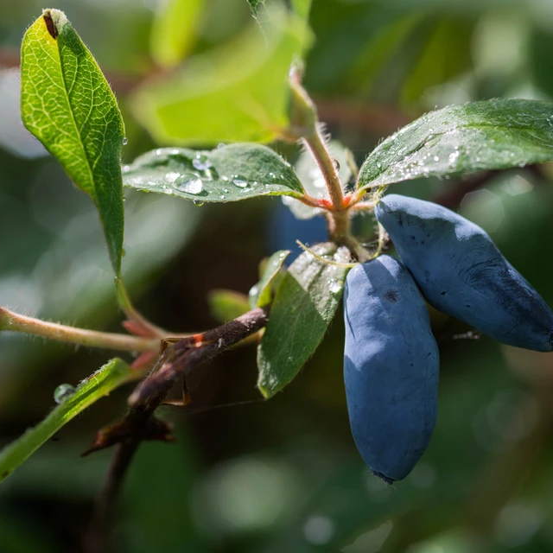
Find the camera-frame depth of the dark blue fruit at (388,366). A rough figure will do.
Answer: ~104 mm.
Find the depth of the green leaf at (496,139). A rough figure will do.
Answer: ~101 mm.
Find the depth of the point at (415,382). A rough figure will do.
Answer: ~105 mm.
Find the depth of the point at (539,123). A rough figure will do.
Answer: ~106 mm.
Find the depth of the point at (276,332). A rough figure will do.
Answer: ~116 mm.
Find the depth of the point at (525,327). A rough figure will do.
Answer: ~107 mm.
